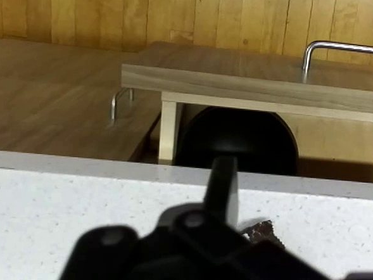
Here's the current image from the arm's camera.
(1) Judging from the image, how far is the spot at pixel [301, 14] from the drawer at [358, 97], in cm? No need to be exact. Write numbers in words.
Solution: eighty centimetres
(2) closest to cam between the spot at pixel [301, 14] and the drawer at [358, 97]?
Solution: the drawer at [358, 97]
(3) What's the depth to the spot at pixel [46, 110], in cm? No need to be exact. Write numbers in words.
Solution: sixty-four centimetres
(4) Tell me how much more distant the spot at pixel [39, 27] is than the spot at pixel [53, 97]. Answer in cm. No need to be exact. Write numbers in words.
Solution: fifty-one centimetres
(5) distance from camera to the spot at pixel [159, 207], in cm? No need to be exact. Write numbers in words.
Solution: thirty-eight centimetres
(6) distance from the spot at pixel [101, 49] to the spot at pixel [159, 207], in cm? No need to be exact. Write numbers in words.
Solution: ninety centimetres
